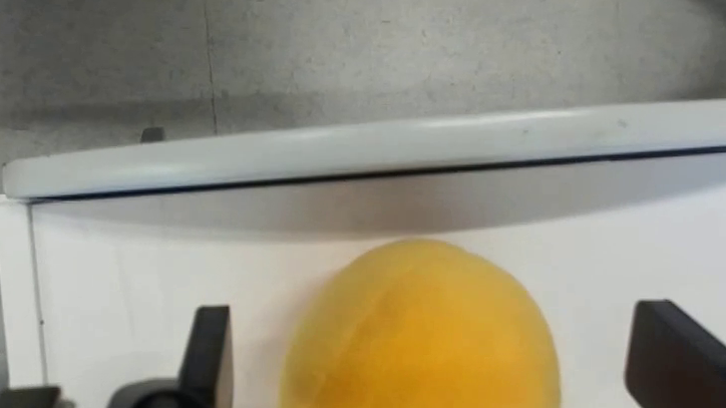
[request] For my depth test, please say which of the point at (125, 44) and the point at (329, 315) is the farther object.
A: the point at (329, 315) B: the point at (125, 44)
[reply] B: the point at (125, 44)
[request] From where the camera stands, is the point at (455, 96) or the point at (596, 395) closer?
A: the point at (596, 395) B: the point at (455, 96)
[reply] A: the point at (596, 395)
[request] From the camera's point of view, is the point at (558, 311) more than 0.38 m away?
A: Yes B: No
[reply] B: No
[request] More than 0.5 m between the camera and the point at (266, 38)?
A: Yes B: No
[reply] A: Yes
